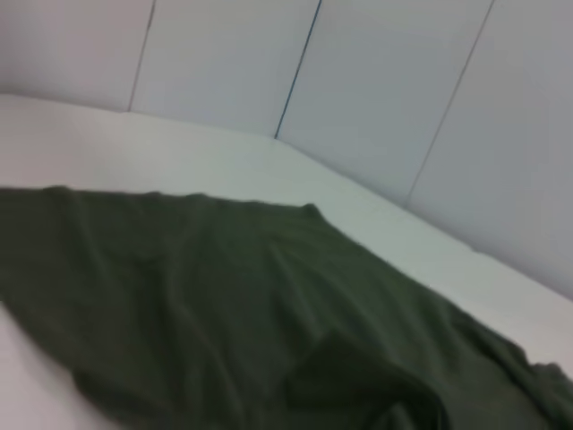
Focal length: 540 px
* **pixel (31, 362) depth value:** 34.0 centimetres
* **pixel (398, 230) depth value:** 92.7 centimetres
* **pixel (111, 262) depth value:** 48.5 centimetres
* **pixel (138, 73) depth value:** 103.8 centimetres
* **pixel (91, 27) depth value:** 95.1 centimetres
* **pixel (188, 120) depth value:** 115.2 centimetres
